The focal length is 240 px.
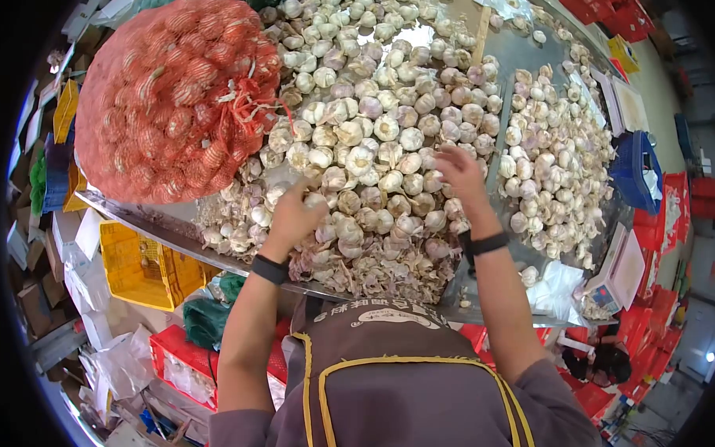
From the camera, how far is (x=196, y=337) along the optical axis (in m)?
1.343

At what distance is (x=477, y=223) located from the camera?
1.172 ft

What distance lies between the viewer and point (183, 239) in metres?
0.514

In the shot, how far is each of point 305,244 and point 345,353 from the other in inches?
12.41

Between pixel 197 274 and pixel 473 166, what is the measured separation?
49.37 inches

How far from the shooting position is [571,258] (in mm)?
616

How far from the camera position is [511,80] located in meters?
0.512

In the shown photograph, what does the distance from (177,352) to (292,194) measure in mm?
2046

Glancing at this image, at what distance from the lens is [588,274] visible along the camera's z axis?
23.22 inches

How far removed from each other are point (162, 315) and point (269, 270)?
2.084 meters

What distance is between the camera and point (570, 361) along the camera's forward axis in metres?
1.258

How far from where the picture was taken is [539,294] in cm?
56.7

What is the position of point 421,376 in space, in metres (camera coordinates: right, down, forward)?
(0.056, 0.142, 0.186)

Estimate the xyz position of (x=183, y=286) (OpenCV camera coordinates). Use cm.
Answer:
(-81.7, 28.7, 88.6)

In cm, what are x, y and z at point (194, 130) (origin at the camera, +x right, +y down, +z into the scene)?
(-26.9, -15.0, 30.7)

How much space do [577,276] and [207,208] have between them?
46.42 inches

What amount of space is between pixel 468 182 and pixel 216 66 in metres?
0.457

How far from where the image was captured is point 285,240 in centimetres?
36.2

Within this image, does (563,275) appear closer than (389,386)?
No
